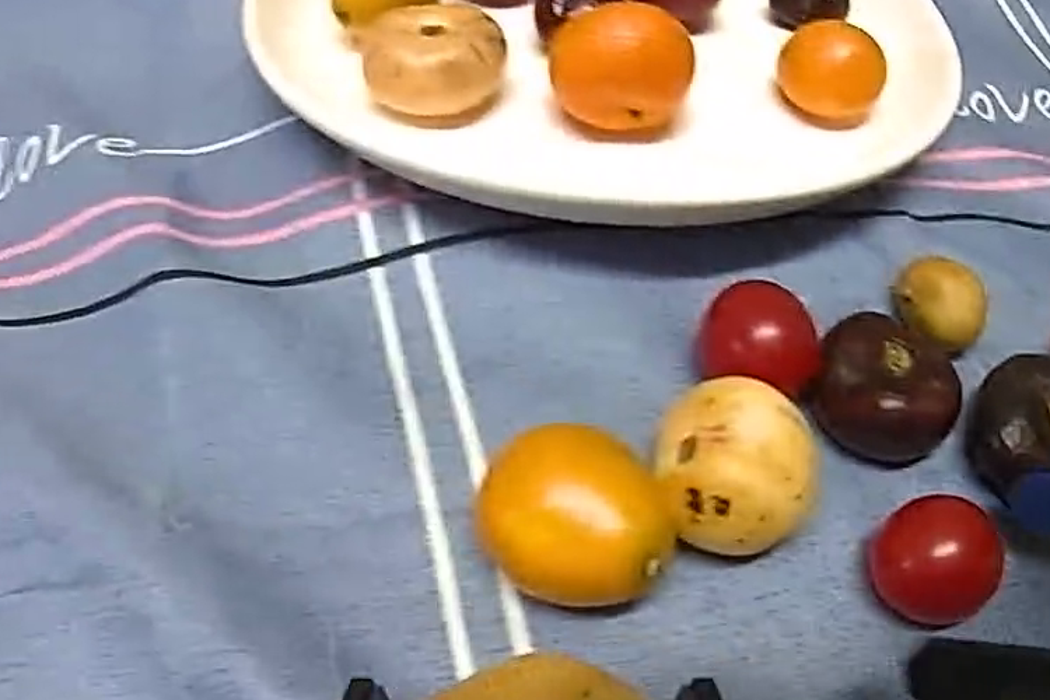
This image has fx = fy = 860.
<question>In the camera's view, which way would the pale spotted fruit at <735, 464> need to slide to line up with the orange-yellow tomato at <574, 513>: right or left?</question>
<answer>left</answer>
<question>A mislabeled point sits on the orange-yellow tomato at <574, 513> although it was supposed to mark the pale spotted fruit at <735, 464>. Is the mistake an offset to the right or left?</question>
<answer>left</answer>
